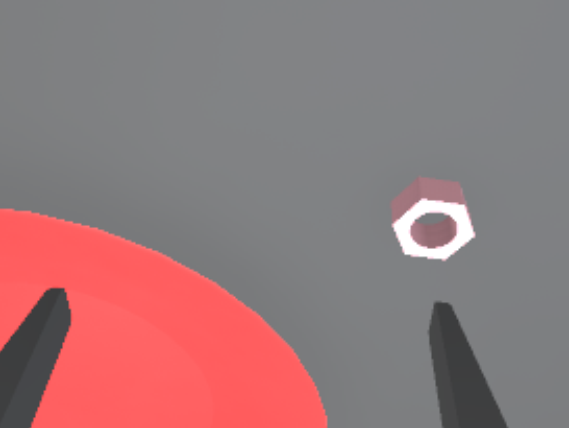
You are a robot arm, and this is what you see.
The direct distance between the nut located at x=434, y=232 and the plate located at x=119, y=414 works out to 18.6 cm.
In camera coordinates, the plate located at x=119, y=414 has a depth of 33.9 cm.
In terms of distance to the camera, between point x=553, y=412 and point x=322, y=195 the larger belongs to point x=553, y=412.
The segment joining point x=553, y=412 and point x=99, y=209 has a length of 22.8 cm.
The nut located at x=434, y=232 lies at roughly 25.2 cm from the camera.
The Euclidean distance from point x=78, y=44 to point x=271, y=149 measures 7.2 cm.
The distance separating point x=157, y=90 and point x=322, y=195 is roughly 6.9 cm.
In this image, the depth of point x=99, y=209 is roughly 26.3 cm.
